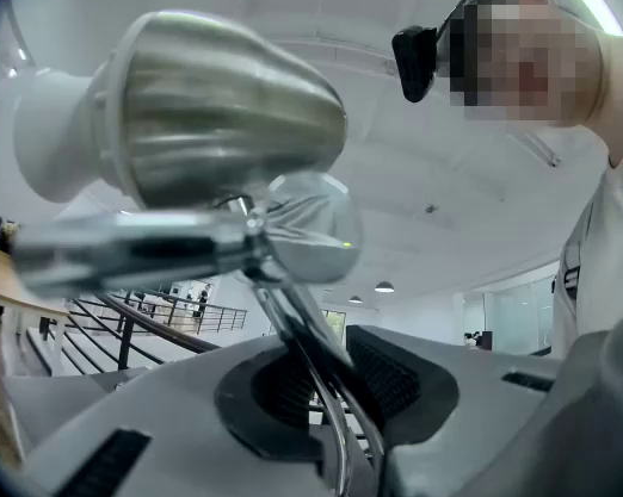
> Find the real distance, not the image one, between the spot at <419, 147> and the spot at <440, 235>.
2.63 meters
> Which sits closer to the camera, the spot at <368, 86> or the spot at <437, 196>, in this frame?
The spot at <368, 86>
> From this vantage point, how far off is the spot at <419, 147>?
2.12 meters
